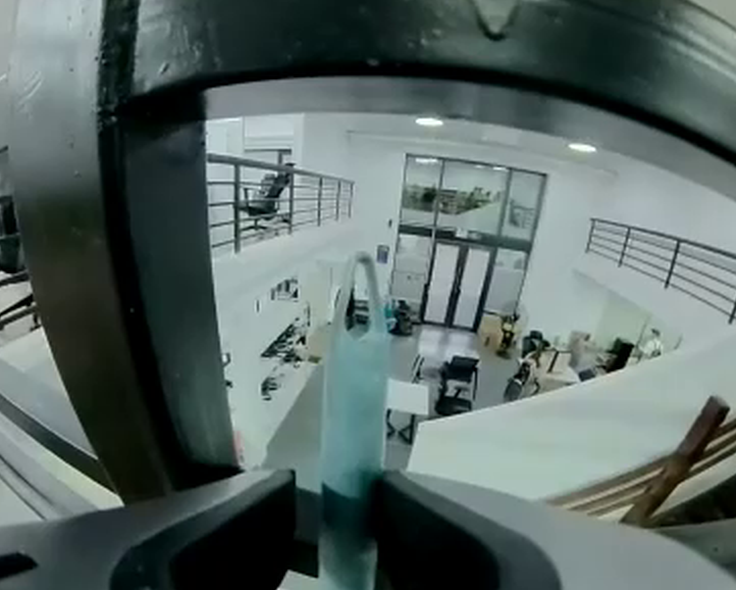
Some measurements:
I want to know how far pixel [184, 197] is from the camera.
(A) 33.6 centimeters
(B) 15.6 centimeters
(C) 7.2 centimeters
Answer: C
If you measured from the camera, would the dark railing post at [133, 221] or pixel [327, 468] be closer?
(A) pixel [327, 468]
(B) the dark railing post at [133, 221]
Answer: B
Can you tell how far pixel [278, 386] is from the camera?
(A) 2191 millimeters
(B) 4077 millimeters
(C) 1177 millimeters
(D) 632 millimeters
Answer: B
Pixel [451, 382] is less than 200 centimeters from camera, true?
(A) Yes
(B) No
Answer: B
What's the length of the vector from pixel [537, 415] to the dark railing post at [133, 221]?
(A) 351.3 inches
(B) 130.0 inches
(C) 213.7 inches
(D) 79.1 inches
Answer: D
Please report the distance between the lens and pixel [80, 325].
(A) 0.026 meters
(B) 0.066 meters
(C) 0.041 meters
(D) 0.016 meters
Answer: B
